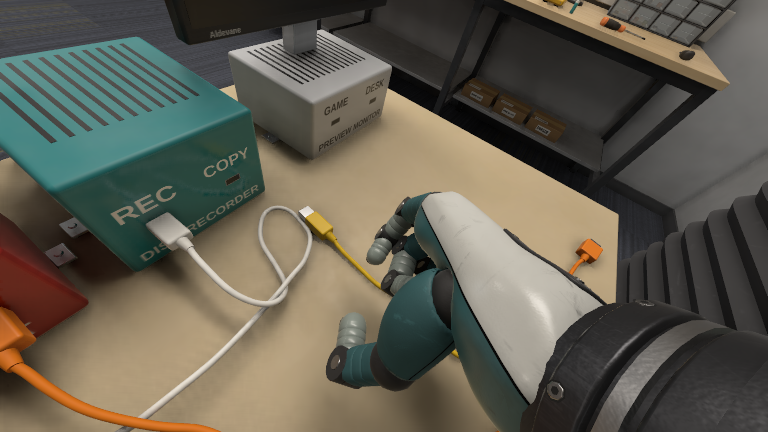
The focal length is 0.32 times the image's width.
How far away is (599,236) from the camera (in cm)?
37.2

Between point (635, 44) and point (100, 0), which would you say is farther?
point (100, 0)

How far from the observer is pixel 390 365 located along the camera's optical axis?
0.108 metres

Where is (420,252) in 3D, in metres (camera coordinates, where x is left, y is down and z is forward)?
(-0.023, 0.023, 0.173)

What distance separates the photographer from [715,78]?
3.268 feet

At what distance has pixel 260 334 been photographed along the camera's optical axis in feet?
0.698

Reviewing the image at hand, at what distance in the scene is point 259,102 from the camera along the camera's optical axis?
12.96 inches

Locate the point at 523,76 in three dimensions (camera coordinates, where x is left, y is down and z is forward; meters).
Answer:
(-0.970, -0.970, 1.890)

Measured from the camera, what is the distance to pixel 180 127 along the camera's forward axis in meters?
0.193

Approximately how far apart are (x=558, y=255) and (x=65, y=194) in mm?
435

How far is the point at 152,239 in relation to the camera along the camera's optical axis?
0.697 feet

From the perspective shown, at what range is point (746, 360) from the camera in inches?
1.72

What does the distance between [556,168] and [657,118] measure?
1.896 feet

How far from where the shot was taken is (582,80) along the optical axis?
1730 mm

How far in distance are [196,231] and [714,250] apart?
0.725m

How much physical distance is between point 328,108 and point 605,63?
6.798 ft

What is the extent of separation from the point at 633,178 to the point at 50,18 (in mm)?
4098

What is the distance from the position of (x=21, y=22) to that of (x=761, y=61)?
418.1 centimetres

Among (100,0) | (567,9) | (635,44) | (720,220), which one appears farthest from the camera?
(100,0)

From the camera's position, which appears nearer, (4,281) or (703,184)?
(4,281)

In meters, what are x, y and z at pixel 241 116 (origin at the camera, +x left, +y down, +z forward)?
(0.114, -0.080, 0.218)

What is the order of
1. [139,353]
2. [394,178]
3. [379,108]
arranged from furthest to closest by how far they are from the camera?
[379,108] > [394,178] > [139,353]

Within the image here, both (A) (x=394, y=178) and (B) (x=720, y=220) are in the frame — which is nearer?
(A) (x=394, y=178)
